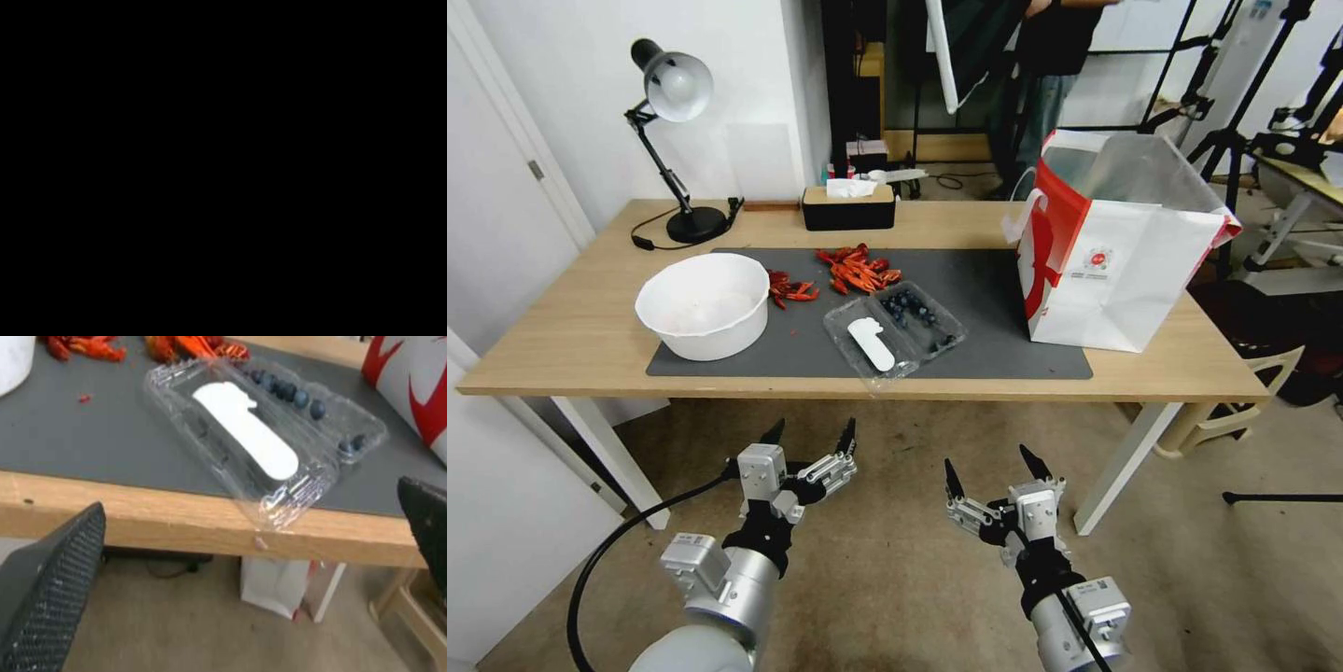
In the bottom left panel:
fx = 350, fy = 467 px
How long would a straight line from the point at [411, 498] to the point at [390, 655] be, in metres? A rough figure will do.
About 1.39 metres
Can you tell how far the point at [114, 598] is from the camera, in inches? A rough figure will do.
About 45 inches
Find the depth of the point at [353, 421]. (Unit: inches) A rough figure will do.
About 16 inches
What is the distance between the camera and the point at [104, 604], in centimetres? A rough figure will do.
About 113 centimetres
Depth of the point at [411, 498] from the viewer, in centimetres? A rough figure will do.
About 11 centimetres
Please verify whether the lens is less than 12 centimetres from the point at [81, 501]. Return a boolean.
False
